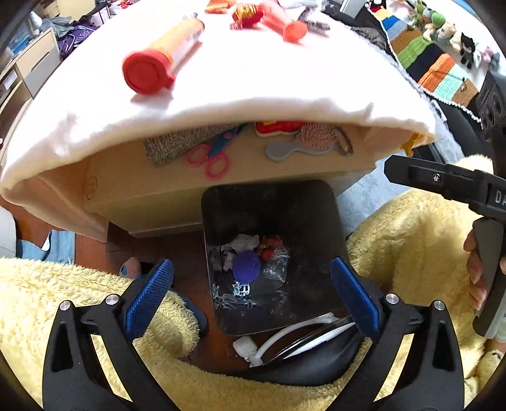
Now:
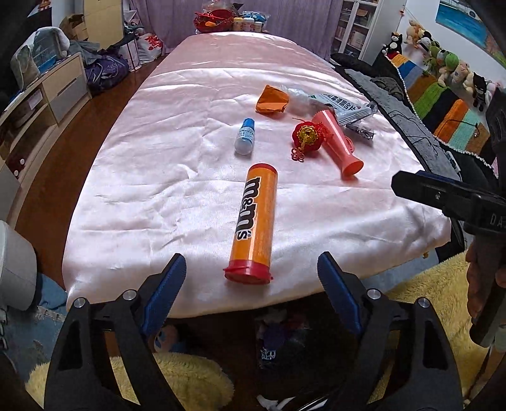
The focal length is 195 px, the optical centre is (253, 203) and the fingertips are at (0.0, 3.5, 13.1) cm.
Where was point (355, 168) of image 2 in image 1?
[297, 32]
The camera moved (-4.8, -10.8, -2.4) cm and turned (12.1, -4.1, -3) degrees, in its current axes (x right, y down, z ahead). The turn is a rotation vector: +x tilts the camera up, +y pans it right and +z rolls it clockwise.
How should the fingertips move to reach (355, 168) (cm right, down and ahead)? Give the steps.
In image 1: (297, 32)
Lens distortion: too large to triangulate
Estimated depth ≈ 19.7 cm
Right of the camera ≈ 11.6 cm
Down from the camera ≈ -3.9 cm
Offset = (right, down, depth) − fingertips = (11.6, -3.9, 19.7) − (0.0, 3.5, 13.1) = (11.6, -7.4, 6.6) cm
Between the fingers? no
